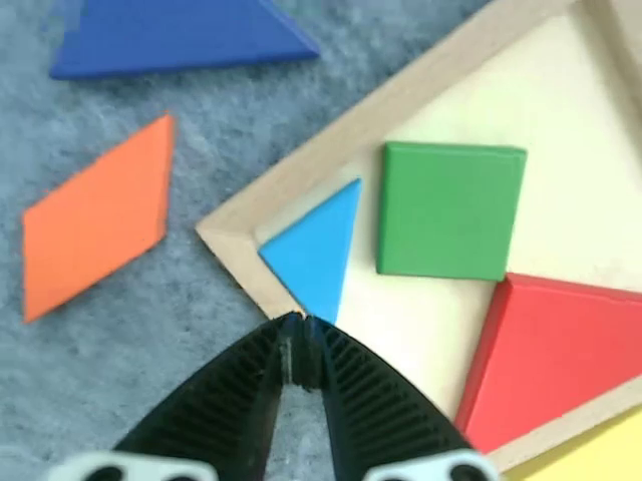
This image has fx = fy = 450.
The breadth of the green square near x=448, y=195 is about 3 cm.
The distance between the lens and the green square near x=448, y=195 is 12 cm.
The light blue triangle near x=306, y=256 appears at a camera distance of 13 cm.
